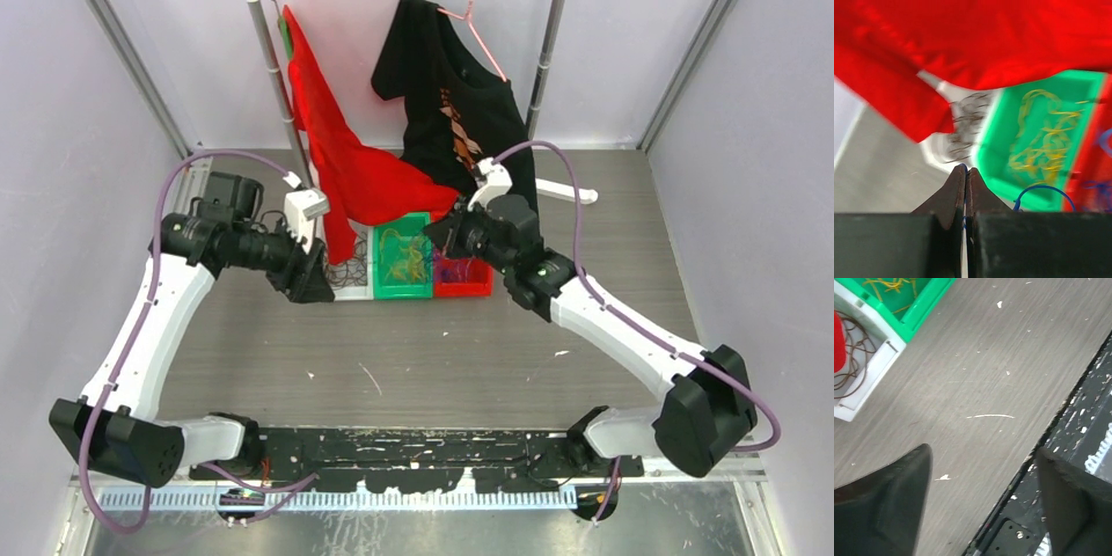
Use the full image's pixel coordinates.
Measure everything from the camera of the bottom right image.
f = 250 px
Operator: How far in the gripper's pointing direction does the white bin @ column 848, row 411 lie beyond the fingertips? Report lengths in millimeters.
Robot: Approx. 113 mm.
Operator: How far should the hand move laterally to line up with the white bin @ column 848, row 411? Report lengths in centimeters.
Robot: Just about 16.1 cm left.
